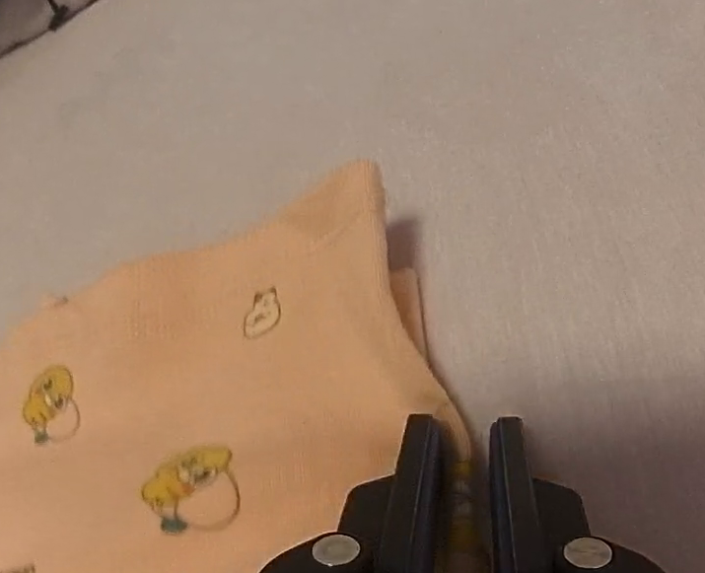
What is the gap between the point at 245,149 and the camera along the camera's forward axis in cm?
22.1

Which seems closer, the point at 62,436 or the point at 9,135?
the point at 62,436

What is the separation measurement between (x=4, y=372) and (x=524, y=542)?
20.1 cm

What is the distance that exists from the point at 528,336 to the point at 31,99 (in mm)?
383

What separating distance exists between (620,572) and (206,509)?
0.101 m

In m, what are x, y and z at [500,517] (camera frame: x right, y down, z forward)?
(0.021, 0.035, 0.086)

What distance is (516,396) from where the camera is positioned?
0.422 ft

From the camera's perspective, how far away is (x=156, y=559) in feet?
0.446

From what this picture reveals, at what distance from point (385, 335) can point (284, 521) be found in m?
0.050

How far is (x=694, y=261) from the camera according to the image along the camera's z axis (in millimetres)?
127

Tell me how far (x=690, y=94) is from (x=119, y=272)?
0.194 meters

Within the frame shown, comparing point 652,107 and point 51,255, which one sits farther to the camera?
point 51,255

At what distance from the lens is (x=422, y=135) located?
187 millimetres

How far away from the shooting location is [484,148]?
173 mm

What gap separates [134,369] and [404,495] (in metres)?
0.110

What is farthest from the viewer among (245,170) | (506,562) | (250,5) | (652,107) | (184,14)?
(184,14)

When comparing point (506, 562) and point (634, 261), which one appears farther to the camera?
point (634, 261)

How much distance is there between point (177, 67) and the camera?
28.7 cm

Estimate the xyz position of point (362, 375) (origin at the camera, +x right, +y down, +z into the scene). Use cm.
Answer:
(0.2, 2.1, 14.3)

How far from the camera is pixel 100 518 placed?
5.85 inches

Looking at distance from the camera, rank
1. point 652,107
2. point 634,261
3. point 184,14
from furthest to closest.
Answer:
point 184,14 > point 652,107 > point 634,261

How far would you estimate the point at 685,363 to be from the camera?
4.55 inches

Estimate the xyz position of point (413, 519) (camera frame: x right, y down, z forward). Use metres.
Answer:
(0.008, 0.035, 0.086)
